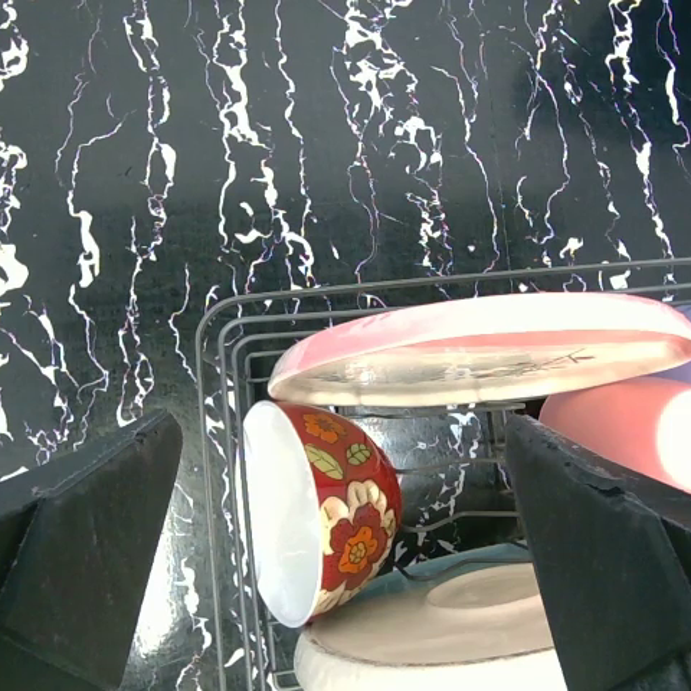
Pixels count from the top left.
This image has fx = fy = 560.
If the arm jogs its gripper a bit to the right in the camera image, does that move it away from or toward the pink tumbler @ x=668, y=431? toward
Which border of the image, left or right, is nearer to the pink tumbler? right
